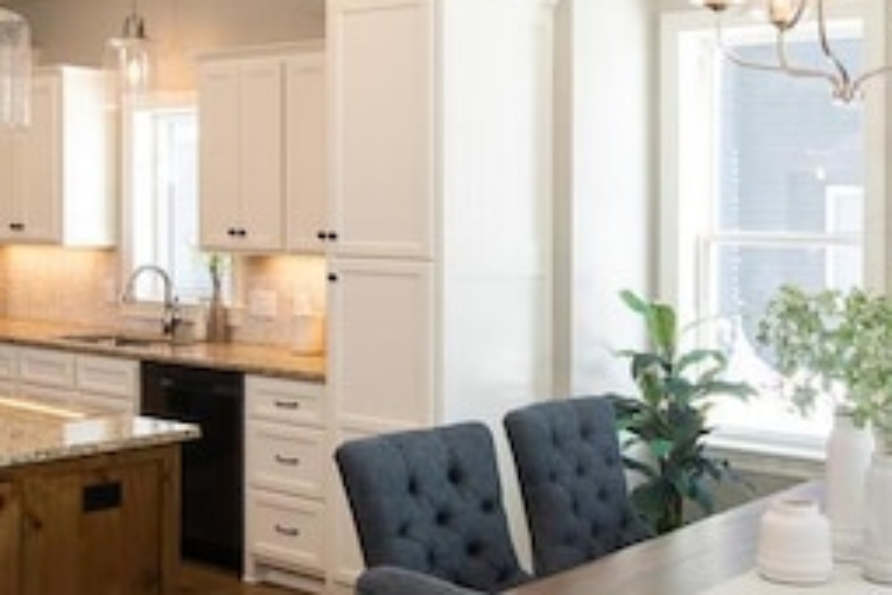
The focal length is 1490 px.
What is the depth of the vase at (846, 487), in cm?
326.4
